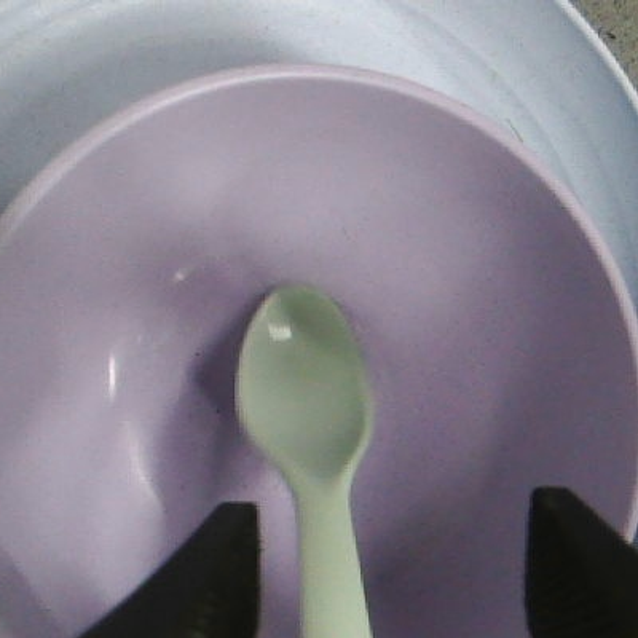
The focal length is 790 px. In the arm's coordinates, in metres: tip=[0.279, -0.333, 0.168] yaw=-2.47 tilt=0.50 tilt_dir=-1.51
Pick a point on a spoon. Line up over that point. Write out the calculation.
Spoon: pixel (303, 402)
Going straight down, the gripper lands at: (335, 504)
Gap right in the image ≈ -0.002 m
Gap up in the image ≈ 0.020 m
Image right, in the arm's axes = (cos(yaw), sin(yaw)) = (cos(-2.47), sin(-2.47)) = (-0.783, -0.622)
Image up, in the arm's axes = (-sin(yaw), cos(yaw)) = (0.622, -0.783)
Move = gap right × image right + gap up × image up = -0.002 × (-0.783, -0.622) + 0.020 × (0.622, -0.783) = (0.014, -0.014) m
Target = tip + move = (0.279, -0.333) + (0.014, -0.014) = (0.293, -0.347) m
Length of the move = √(0.014² + (-0.014)²) = 0.01980 m
Already lined up (within 0.02 m)? 0.01980 < 0.02, so yes
